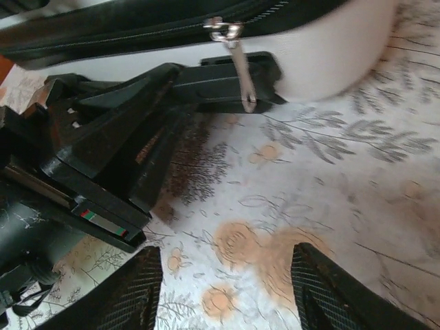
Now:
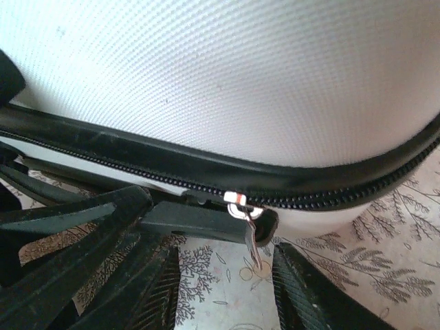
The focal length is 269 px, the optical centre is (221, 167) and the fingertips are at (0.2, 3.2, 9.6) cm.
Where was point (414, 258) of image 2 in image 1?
[418, 121]
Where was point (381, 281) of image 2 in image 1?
[378, 146]
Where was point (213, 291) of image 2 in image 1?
[228, 174]
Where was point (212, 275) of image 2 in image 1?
[227, 163]
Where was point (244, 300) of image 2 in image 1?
[252, 178]
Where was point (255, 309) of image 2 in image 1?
[260, 184]
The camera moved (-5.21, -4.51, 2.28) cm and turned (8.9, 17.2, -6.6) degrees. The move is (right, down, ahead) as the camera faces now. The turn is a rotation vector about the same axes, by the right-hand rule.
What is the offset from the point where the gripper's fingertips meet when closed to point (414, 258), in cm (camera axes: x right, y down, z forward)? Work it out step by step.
In image 1: (418, 121)
Lens distortion: small
Without the rotation = (418, 121) rotated by (-8.9, -17.2, 6.6) degrees = (314, 182)
Parallax in x = 314 − 414 = -100 px
Pixels from centre = 314 − 221 = 93 px
Depth = (focal length × move right − pixels from centre × move ahead) ÷ parallax = (269 × (-5.21) − 93 × 2.28) ÷ (-100) = (-1401.49 − 212.04) ÷ (-100) = -1613.53 ÷ (-100) = 16.1 cm
Right of the camera ≈ 11.8 cm
Down from the camera ≈ 5.5 cm
From the fingertips = (right, down, depth) − fingertips = (11.8, 5.5, 16.1) − (0.2, 3.2, 9.6) = (11.6, 2.3, 6.5) cm
Would the fingertips close on that exact spot? no
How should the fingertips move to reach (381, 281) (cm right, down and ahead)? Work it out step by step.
In image 1: (378, 146)
Lens distortion: small
Without the rotation = (378, 146) rotated by (-8.9, -17.2, 6.6) degrees = (283, 200)
Parallax in x = 283 − 381 = -98 px
Pixels from centre = 283 − 221 = 62 px
Depth = (focal length × move right − pixels from centre × move ahead) ÷ parallax = (269 × (-5.21) − 62 × 2.28) ÷ (-98) = (-1401.49 − 141.36) ÷ (-98) = -1542.85 ÷ (-98) = 15.7 cm
Right of the camera ≈ 9.5 cm
Down from the camera ≈ 6.8 cm
From the fingertips = (right, down, depth) − fingertips = (9.5, 6.8, 15.7) − (0.2, 3.2, 9.6) = (9.3, 3.6, 6.1) cm
Would the fingertips close on that exact spot? no
